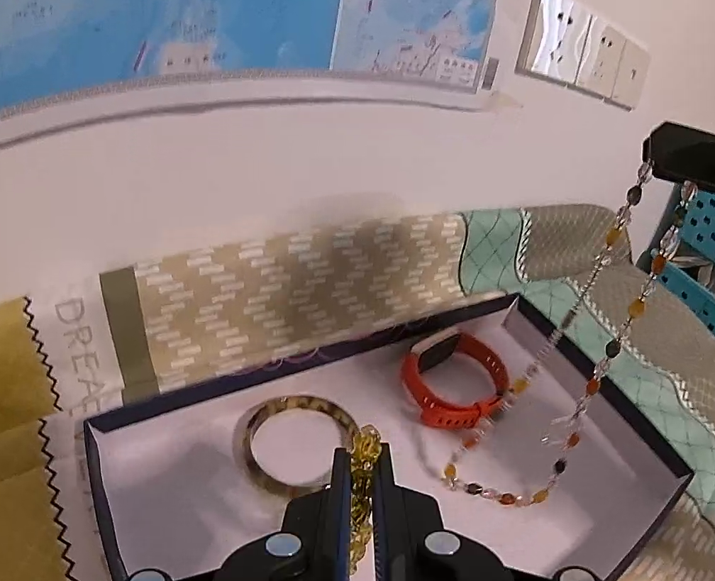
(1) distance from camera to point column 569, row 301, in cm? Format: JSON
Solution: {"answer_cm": 36.6}
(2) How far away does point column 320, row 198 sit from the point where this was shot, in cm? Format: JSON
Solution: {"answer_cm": 31.0}
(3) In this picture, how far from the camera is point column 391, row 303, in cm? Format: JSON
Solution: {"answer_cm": 36.0}
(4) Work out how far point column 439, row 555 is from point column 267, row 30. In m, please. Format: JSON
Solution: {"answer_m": 0.262}
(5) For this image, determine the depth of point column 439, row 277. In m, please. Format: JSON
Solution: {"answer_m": 0.387}
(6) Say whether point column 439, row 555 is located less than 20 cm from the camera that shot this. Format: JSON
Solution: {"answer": true}
